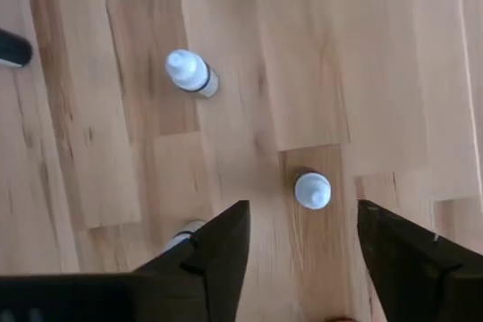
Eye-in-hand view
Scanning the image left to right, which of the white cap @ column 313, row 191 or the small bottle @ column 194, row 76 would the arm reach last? the white cap
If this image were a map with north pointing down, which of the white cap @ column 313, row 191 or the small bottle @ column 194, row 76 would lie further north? the white cap
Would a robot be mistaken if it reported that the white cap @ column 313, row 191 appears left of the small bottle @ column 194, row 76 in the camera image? yes
